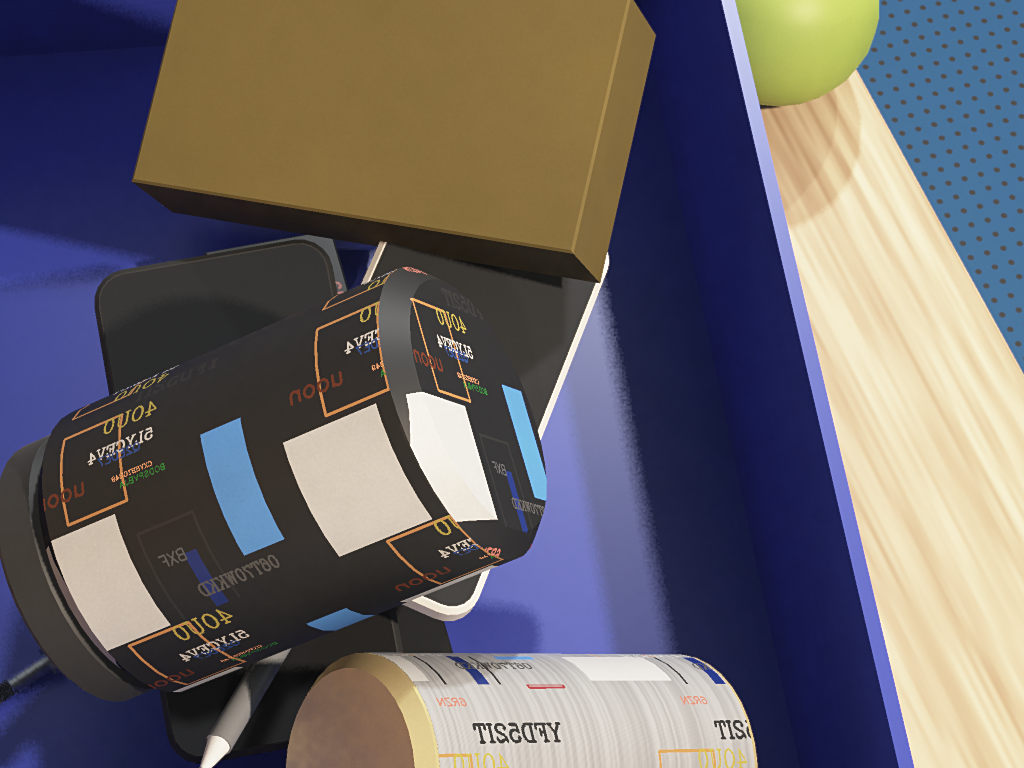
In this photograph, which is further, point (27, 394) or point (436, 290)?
point (27, 394)

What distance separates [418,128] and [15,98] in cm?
23.2

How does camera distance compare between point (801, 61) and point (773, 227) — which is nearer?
point (773, 227)

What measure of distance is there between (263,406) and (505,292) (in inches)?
6.38

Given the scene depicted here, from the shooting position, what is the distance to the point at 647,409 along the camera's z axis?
1.06m

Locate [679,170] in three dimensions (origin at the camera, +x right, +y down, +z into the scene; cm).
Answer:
(5.9, -7.6, 110.3)

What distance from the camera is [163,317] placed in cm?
95.2

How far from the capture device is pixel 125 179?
1.10 m

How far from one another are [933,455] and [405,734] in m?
0.31

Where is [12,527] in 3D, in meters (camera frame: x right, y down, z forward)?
(-0.137, 0.039, 0.853)

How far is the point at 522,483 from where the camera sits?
0.85 meters

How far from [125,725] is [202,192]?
17.1cm

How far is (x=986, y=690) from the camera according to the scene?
3.315 ft

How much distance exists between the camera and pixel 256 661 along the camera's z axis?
86.6cm

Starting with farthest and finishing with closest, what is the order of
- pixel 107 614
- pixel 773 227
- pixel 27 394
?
pixel 27 394
pixel 773 227
pixel 107 614

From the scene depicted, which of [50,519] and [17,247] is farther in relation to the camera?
[17,247]

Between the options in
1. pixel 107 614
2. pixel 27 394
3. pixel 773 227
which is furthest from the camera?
pixel 27 394

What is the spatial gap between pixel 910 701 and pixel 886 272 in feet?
0.56

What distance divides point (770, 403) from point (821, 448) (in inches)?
2.65

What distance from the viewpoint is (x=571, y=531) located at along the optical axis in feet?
3.38

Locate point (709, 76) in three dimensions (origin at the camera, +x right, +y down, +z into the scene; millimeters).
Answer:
(66, -103, 1037)

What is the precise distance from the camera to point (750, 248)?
0.99 meters

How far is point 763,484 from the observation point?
1.01 m
